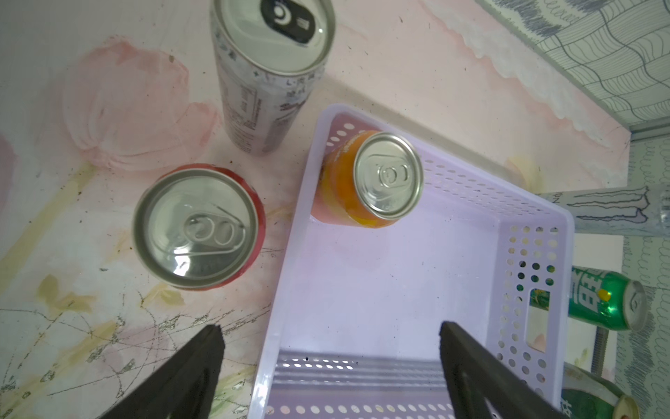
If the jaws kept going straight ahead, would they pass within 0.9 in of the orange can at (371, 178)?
nope
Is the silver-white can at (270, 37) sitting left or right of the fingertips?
left
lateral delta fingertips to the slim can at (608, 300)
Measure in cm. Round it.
right: 32 cm
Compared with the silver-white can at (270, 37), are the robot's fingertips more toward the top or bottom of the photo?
bottom
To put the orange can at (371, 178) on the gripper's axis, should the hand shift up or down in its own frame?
up
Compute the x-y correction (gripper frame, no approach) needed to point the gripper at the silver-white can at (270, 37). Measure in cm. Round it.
left: 3 cm; up: 10 cm
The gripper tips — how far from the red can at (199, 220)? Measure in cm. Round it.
~8 cm
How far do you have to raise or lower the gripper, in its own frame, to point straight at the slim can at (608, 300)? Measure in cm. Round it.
down: 13 cm
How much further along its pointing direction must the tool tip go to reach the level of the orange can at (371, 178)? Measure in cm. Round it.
~8 cm
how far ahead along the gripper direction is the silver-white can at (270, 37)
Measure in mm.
~61 mm
